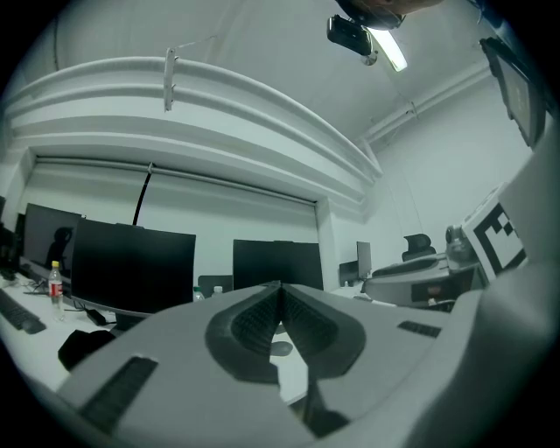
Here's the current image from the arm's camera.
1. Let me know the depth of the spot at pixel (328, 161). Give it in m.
1.55 m
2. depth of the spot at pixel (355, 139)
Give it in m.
1.99 m
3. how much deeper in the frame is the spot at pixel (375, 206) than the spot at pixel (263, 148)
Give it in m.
0.88 m
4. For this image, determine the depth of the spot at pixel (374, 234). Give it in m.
1.86 m
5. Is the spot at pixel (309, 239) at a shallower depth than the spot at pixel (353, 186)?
Yes
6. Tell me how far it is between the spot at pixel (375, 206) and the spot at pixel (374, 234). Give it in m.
0.45 m
